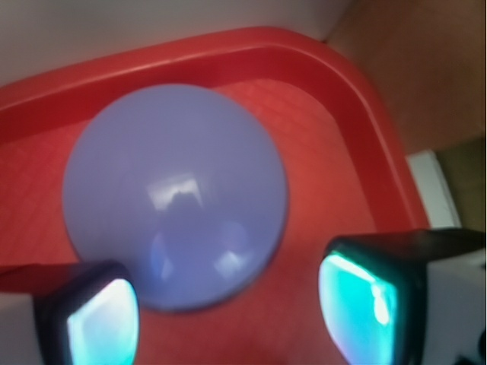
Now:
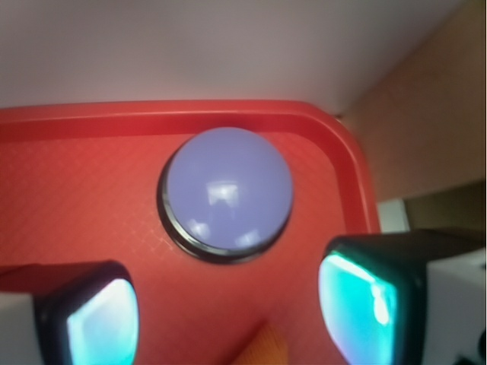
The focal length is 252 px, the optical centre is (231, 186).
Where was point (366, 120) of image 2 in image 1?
[369, 36]
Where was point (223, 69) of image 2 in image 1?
out of view
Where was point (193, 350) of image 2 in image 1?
out of view
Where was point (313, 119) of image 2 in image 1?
[291, 49]
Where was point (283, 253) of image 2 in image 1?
[287, 259]
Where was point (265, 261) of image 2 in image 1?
[264, 277]
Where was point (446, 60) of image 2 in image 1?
out of view
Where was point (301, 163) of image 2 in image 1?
[286, 122]
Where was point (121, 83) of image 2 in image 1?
out of view
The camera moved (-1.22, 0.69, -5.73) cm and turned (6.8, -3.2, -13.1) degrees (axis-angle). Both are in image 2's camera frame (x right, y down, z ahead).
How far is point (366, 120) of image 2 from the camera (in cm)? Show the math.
Match in image 1: (369, 36)
Lens distortion: too large to triangulate
Estimated depth ≈ 16.0 cm
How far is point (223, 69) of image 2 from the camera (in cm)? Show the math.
Match in image 1: out of view, so can't triangulate
Estimated depth ≈ 14.0 cm
